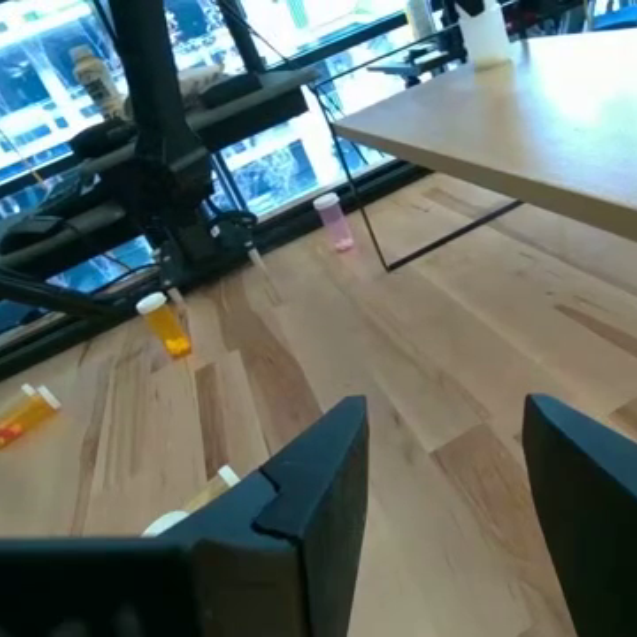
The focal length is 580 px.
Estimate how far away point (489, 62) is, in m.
0.449
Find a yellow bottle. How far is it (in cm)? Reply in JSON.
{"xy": [154, 308], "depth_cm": 54.2}
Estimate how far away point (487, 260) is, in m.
0.493
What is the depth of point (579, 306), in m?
0.396
